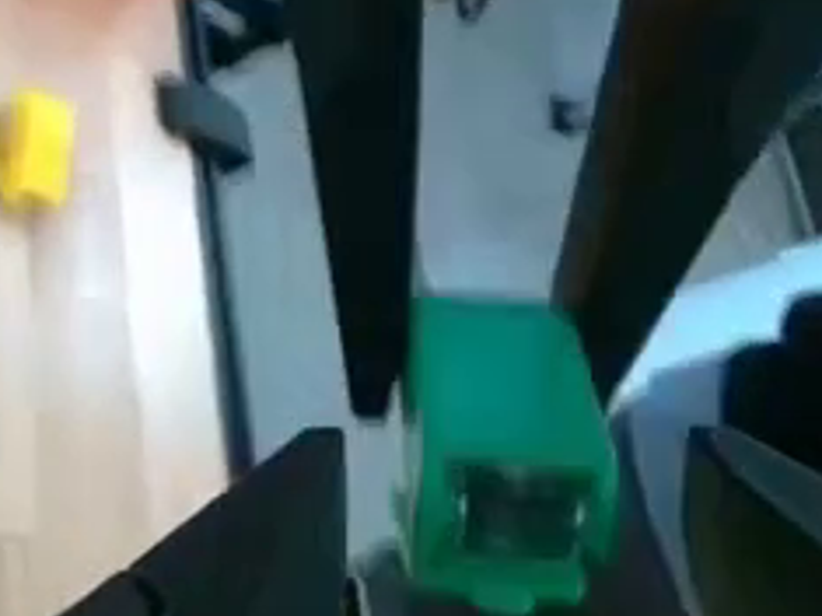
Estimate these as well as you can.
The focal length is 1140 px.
Q1. How far should the jaws open to grab the green block at (508, 502) (mm)?
A1. 18 millimeters

Q2. Let me know the depth of the green block at (508, 502). Use mm.
A2. 98 millimeters

